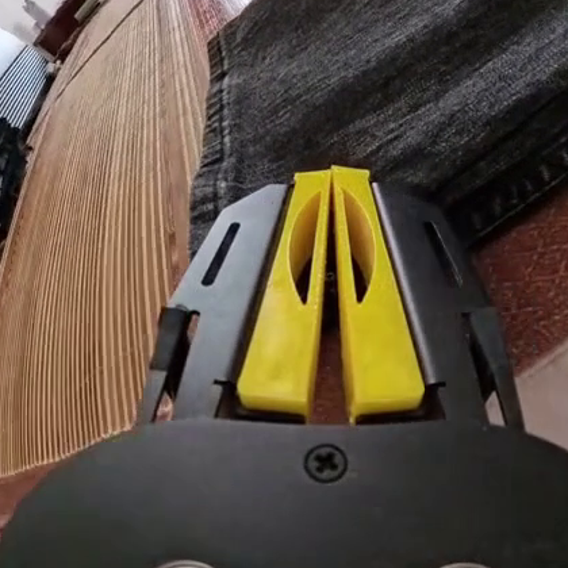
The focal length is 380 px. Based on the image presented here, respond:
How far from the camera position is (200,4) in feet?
2.232

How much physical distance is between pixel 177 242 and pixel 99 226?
0.787 ft

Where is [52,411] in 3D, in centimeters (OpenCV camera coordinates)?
(-31.7, 19.4, 47.9)

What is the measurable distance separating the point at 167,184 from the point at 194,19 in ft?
1.546

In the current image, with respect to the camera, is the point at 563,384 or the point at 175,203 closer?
the point at 563,384

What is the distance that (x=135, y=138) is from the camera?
59.9cm

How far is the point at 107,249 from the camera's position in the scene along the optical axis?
51.6 centimetres

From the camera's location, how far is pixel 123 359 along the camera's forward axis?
406mm

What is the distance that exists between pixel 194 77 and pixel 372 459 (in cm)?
62.5

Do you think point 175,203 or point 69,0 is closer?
point 175,203

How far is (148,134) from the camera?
57.3 cm

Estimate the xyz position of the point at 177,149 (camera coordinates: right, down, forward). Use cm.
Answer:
(-14.8, -17.6, 48.7)

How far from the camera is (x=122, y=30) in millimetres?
1091

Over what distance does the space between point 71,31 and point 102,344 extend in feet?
10.739

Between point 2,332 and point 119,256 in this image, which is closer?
point 119,256

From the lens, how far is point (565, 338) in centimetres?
17.5

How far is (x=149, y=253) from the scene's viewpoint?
0.439m
